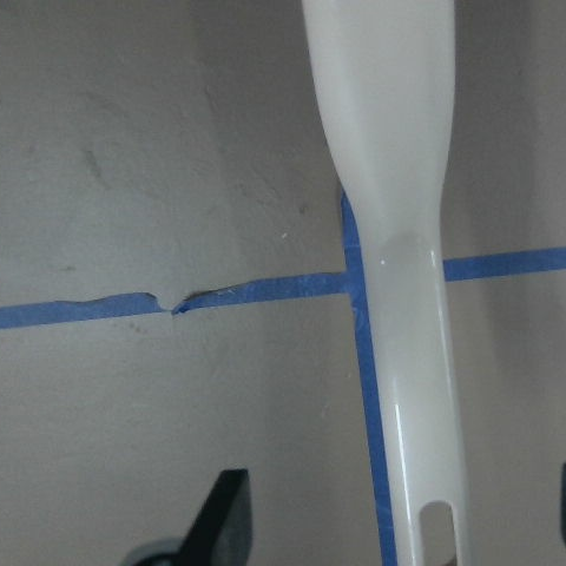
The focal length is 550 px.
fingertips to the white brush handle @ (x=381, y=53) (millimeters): 120
